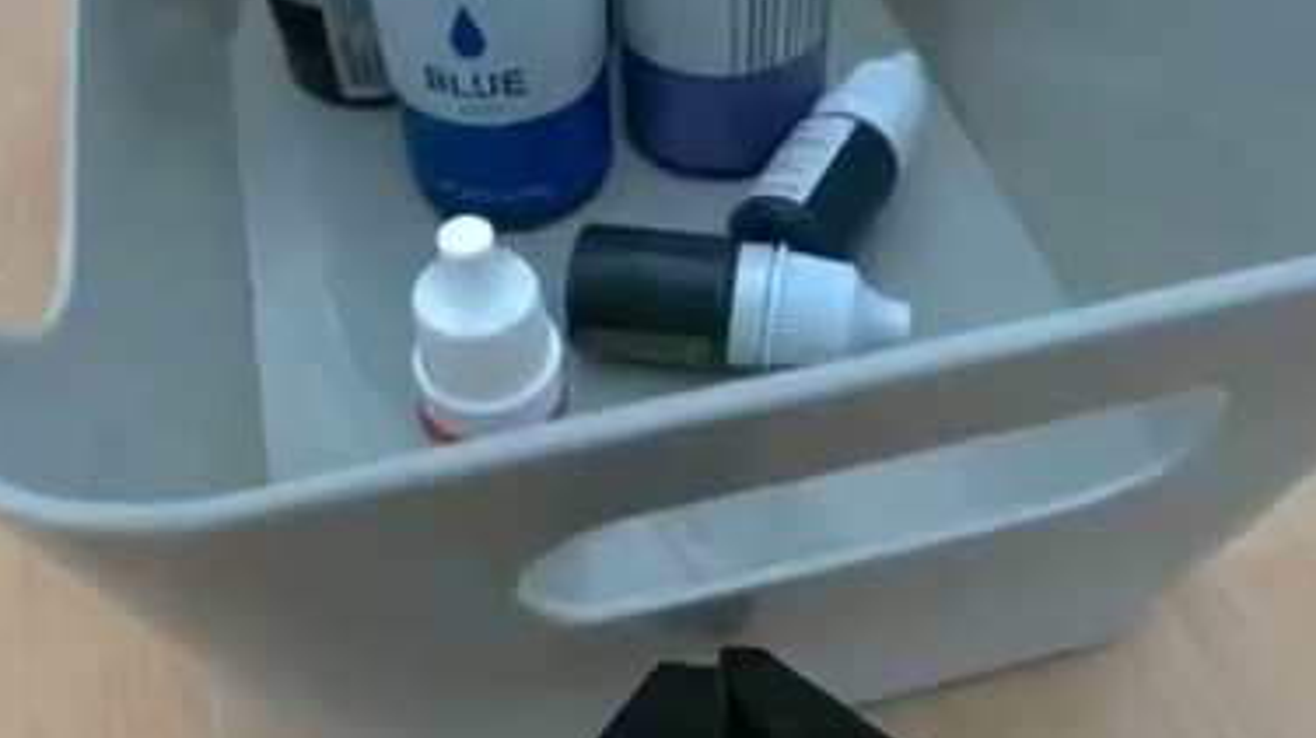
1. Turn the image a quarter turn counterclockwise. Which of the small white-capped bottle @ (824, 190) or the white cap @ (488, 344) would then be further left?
the small white-capped bottle
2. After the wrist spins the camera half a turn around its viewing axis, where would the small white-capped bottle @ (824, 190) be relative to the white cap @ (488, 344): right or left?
left
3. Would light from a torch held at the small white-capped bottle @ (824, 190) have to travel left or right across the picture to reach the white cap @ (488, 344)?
left
